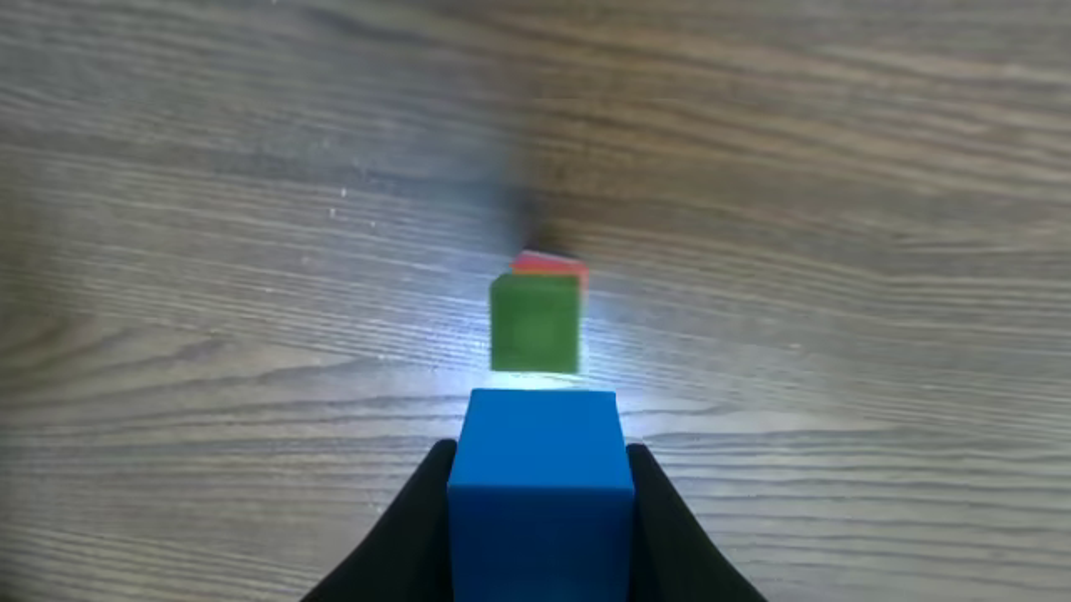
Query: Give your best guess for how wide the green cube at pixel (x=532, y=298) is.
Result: 3.0 centimetres
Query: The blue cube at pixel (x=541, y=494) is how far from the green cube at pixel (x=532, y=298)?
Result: 11.3 centimetres
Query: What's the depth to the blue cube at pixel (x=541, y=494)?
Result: 7.2 centimetres
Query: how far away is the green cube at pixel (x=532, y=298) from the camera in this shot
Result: 18.2 centimetres
